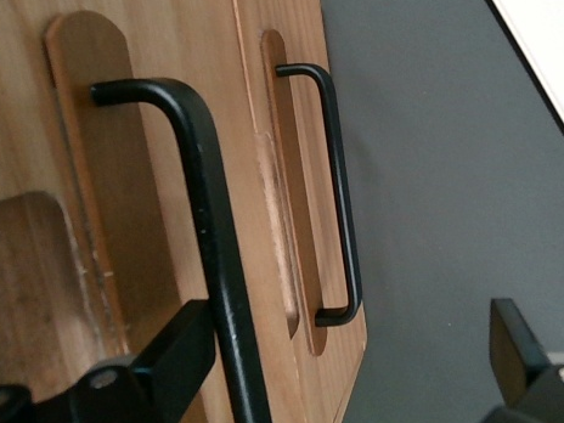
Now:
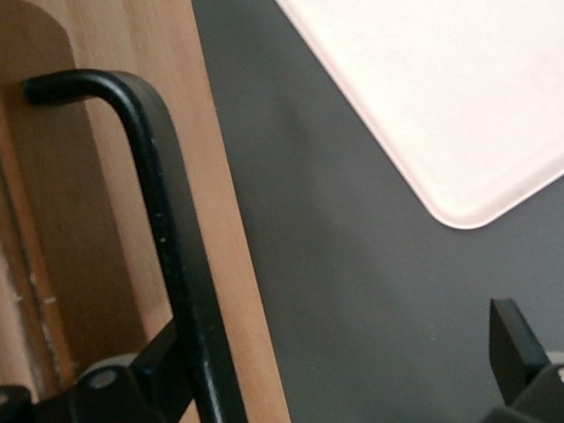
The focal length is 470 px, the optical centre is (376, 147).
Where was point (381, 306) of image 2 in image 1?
[530, 272]
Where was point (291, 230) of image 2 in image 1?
[448, 190]
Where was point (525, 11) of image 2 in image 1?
out of view
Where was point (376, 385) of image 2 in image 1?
hidden
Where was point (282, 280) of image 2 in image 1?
[432, 238]
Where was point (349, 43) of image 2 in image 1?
[536, 6]
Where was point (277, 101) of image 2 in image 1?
[451, 60]
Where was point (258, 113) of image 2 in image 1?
[429, 71]
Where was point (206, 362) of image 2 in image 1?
on the gripper
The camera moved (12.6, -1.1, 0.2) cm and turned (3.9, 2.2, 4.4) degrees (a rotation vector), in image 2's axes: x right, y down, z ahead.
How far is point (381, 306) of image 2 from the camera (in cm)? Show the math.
In image 1: (530, 272)
Lens distortion: small
Corrected for the turn = (530, 272) rotated by (-3.9, -2.2, -4.4) degrees = (523, 293)
Parallax in x = 523 − 381 = 142 px
Pixels from centre = 523 − 376 = 147 px
Depth = (focal length × move right − pixels from centre × move ahead) / parallax = (470 × 12.6 − 147 × 0.2) / 142 = (5922 − 29.4) / 142 = 5892.6 / 142 = 41.5 cm
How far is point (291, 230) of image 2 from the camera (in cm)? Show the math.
In image 1: (448, 190)
Lens distortion: small
Corrected for the turn = (448, 190) rotated by (-3.9, -2.2, -4.4) degrees = (434, 217)
Parallax in x = 434 − 291 = 143 px
Pixels from centre = 434 − 376 = 58 px
Depth = (focal length × move right − pixels from centre × move ahead) / parallax = (470 × 12.6 − 58 × 0.2) / 143 = (5922 − 11.6) / 143 = 5910.4 / 143 = 41.3 cm
